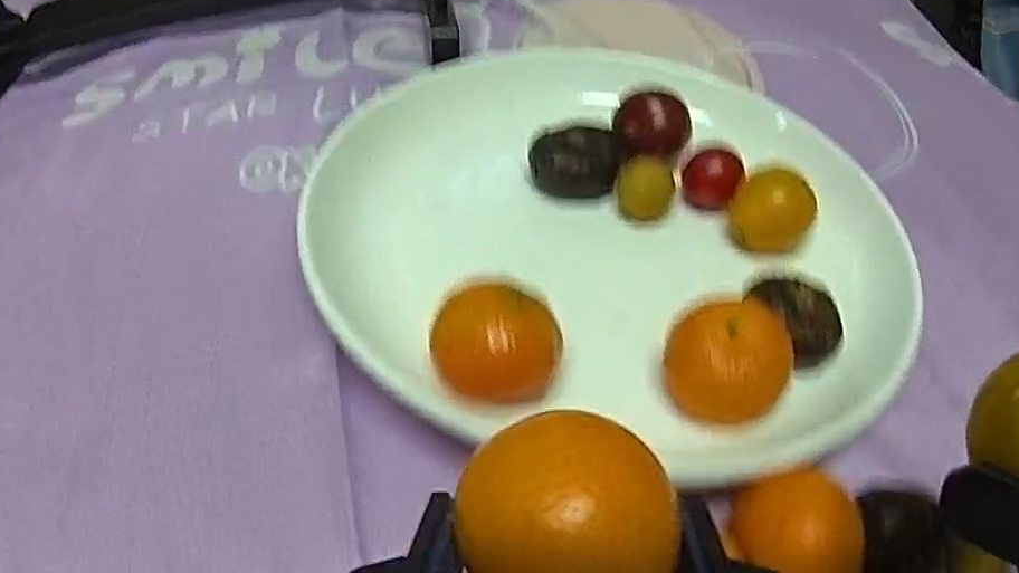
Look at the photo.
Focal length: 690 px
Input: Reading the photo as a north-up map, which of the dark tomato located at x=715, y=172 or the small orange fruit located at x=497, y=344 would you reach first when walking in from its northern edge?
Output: the dark tomato
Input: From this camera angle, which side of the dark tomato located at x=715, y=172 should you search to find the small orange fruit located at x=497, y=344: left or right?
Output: left
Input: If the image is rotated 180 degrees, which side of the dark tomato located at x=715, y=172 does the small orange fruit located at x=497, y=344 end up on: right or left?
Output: right
